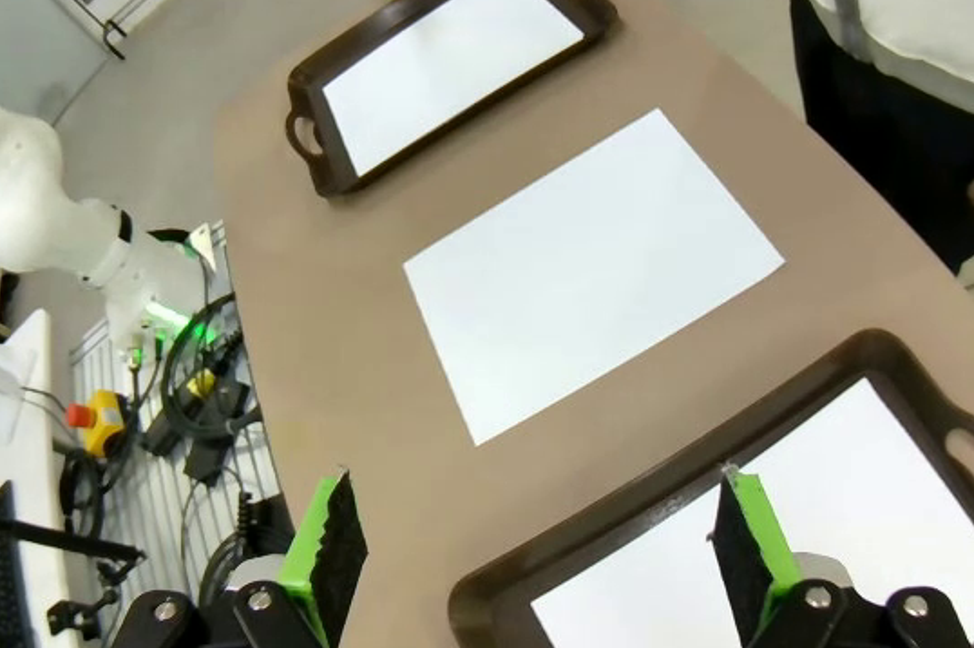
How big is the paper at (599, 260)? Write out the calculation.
Real span ≈ 29.4 cm
Edges: (440, 358), (720, 186)
Span in the image = sqrt((720 - 440)^2 + (358 - 186)^2) = 329 px
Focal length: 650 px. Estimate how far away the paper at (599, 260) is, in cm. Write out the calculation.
Depth = focal length * real span / span in the image = 650 * 29.4 / 329 = 58.1 cm
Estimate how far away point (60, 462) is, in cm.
85.3
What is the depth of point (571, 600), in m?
0.443
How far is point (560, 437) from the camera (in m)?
0.510
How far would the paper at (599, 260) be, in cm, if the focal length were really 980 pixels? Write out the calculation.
Depth = focal length * real span / span in the image = 980 * 29.4 / 329 = 87.6 cm
